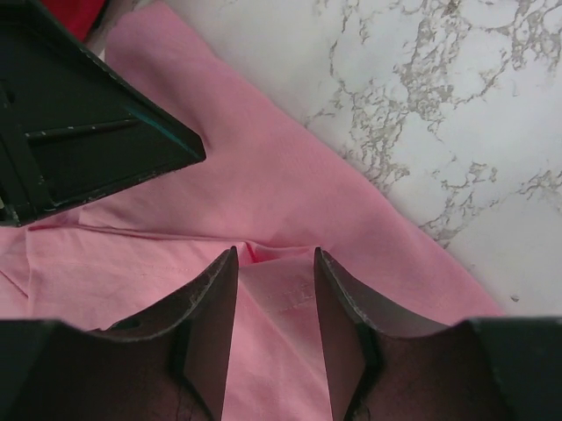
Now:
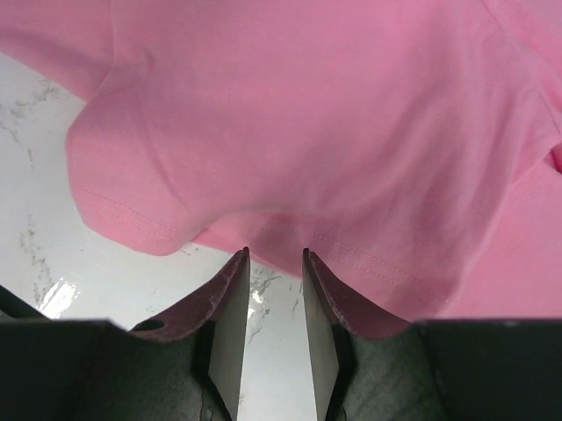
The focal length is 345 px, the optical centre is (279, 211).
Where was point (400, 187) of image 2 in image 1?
out of view
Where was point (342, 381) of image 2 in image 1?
on the gripper
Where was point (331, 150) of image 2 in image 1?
out of view
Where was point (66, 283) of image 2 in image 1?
out of view
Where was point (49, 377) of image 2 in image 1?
on the gripper
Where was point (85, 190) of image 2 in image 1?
out of view
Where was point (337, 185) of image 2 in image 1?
out of view
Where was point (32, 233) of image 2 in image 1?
out of view
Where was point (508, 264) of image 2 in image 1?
out of view
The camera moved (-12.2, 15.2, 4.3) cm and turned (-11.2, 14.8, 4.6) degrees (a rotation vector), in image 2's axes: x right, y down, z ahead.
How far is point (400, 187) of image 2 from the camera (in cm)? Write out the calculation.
Same point in image 1: out of view, so can't triangulate
Depth ≈ 15.5 cm
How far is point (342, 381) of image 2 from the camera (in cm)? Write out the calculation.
Same point in image 1: it moves with the camera, so can't triangulate
Depth ≈ 6.0 cm
